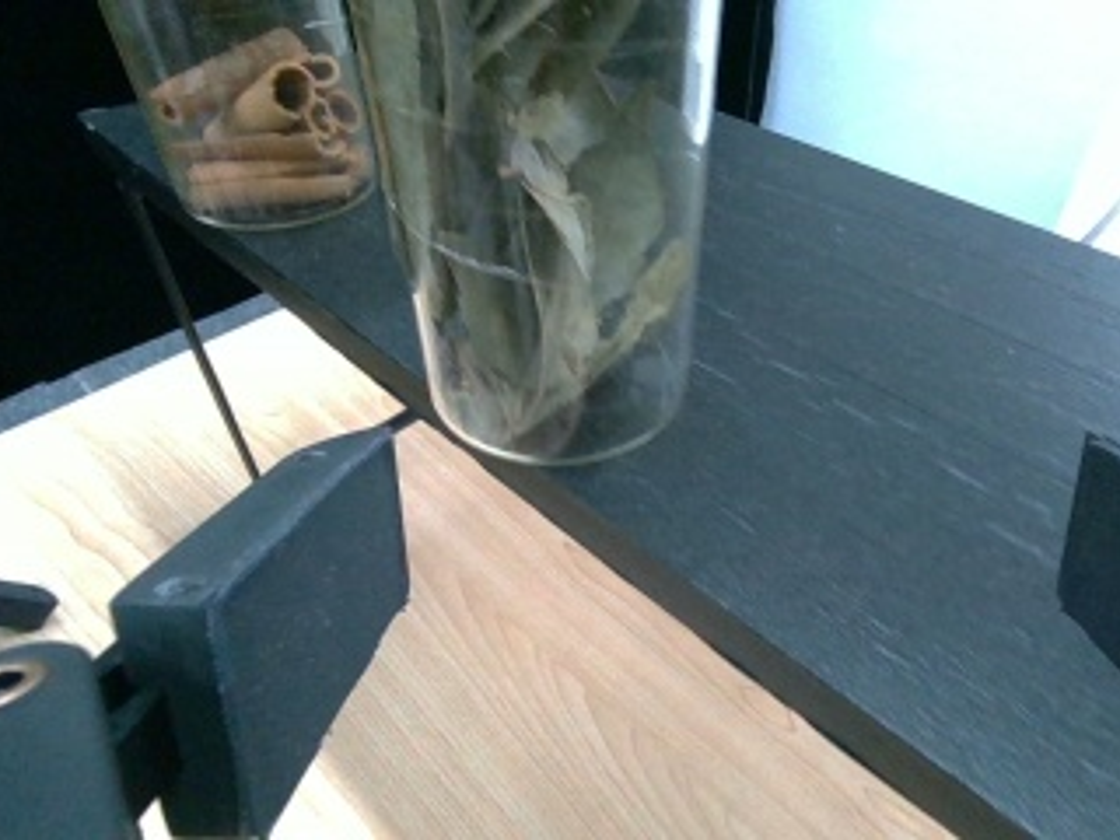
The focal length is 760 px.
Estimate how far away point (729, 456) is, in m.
0.17
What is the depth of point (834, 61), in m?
1.70
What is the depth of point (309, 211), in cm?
24.6
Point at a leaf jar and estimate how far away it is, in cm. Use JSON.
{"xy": [537, 96], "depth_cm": 12.4}
